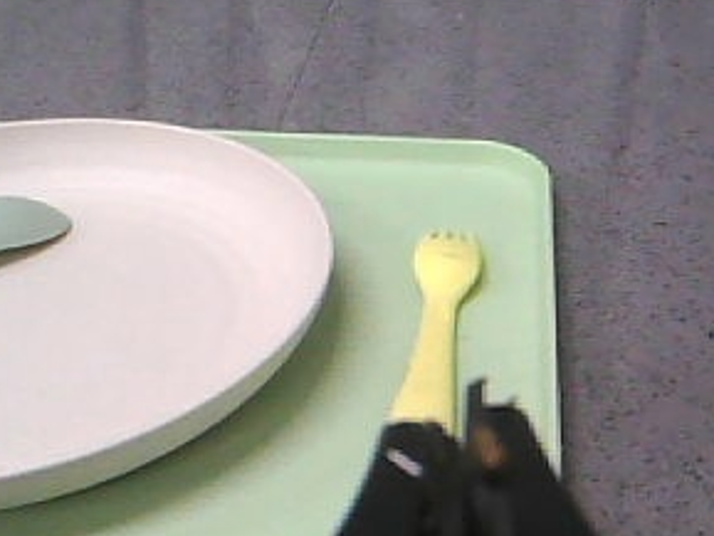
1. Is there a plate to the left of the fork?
Yes, there is a plate to the left of the fork.
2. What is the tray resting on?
The tray is on a grey, speckled surface.
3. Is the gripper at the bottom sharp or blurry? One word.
Blurry
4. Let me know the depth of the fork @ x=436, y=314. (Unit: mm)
438
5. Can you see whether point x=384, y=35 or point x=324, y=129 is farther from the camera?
point x=384, y=35
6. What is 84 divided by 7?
It is 12.
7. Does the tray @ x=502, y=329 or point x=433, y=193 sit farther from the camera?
point x=433, y=193
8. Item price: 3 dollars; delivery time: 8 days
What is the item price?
The item price is 3 dollars.
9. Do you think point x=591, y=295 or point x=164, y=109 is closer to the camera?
point x=591, y=295
